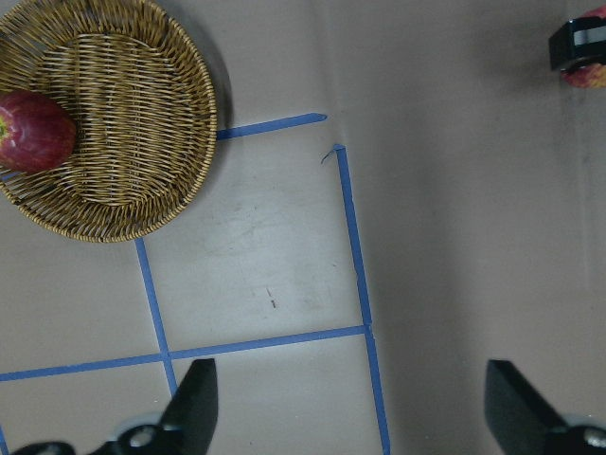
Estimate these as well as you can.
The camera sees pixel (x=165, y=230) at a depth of 49.4 cm.
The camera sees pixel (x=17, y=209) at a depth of 49.7 cm.
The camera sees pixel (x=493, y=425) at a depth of 13.2 cm.
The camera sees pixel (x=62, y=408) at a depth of 54.8 cm.
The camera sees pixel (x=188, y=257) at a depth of 49.9 cm.
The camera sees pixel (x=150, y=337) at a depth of 52.1 cm.
